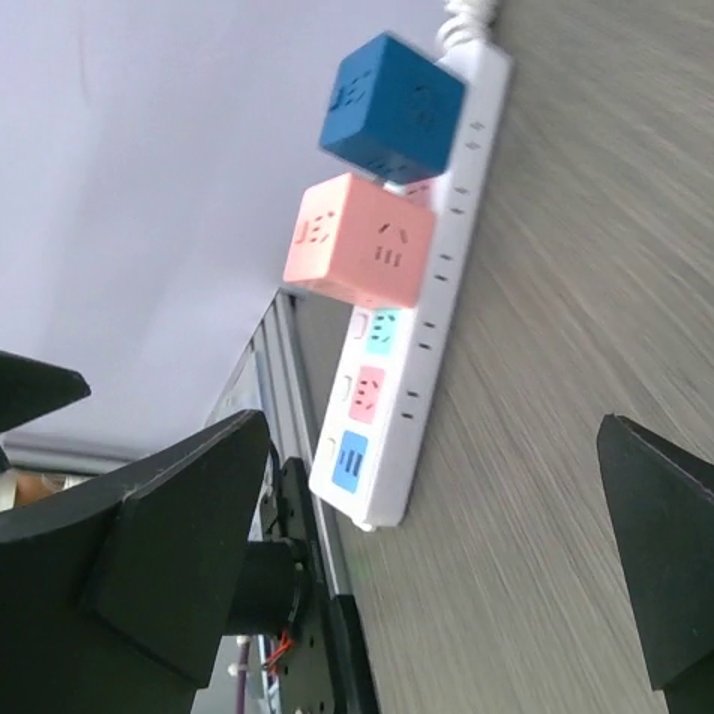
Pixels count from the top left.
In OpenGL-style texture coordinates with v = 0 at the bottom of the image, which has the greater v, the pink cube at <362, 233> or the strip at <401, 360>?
The pink cube.
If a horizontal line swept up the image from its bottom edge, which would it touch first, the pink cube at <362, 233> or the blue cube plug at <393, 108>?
The pink cube.
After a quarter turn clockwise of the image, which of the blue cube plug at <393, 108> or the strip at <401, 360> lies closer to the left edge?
The strip.
